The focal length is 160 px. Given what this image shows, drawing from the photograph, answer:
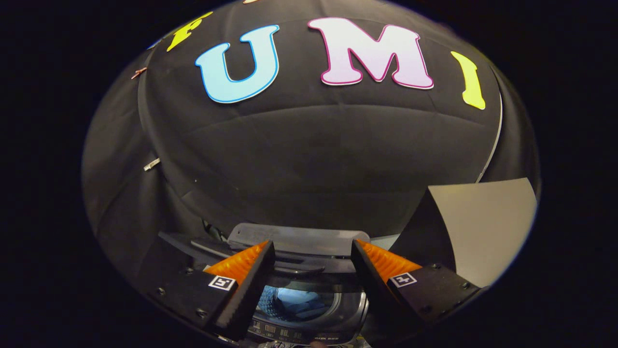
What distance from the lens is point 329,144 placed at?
47.8cm

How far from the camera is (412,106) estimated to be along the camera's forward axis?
355mm

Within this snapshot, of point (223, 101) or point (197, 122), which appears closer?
point (223, 101)

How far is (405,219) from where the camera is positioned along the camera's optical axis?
0.673 meters

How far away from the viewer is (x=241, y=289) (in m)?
0.063

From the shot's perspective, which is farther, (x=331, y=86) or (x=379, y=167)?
(x=379, y=167)

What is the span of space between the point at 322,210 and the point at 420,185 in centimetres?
43.3

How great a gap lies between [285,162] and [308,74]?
1.114 feet

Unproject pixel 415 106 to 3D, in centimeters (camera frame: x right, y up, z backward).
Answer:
(30.7, 25.7, -35.1)

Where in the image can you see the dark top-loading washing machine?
(309, 310)

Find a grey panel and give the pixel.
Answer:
(487, 222)

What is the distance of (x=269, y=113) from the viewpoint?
42.9 cm

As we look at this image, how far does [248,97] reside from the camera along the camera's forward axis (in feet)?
1.302

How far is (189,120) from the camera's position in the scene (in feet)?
1.462

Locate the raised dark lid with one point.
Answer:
(297, 239)

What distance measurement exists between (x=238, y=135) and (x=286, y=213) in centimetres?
43.8

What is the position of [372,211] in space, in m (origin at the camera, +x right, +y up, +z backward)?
(0.258, -0.155, -0.649)

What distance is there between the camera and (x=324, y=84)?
36.0cm

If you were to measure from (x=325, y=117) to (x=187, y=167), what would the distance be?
0.700m

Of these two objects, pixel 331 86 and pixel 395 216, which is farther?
pixel 395 216
